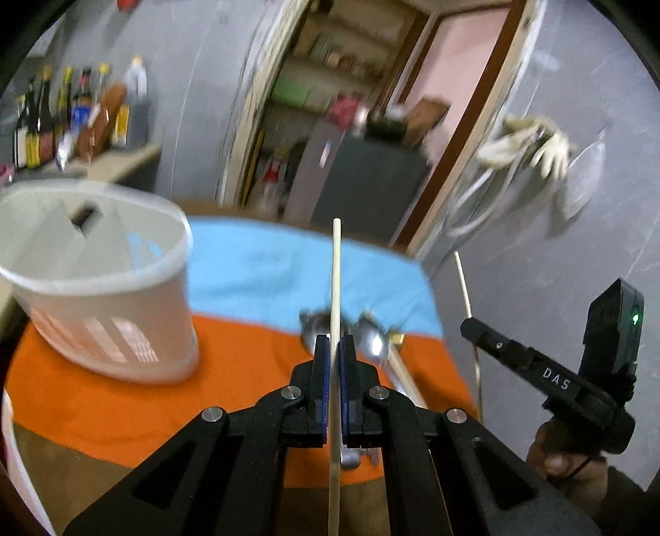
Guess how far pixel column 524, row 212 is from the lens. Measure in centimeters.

~62.3cm.

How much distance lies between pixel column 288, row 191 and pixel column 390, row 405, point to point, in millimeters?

~1695mm.

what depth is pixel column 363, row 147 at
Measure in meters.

~0.988m.

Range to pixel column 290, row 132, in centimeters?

~164.9cm.

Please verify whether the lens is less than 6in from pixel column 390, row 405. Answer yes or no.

Yes.

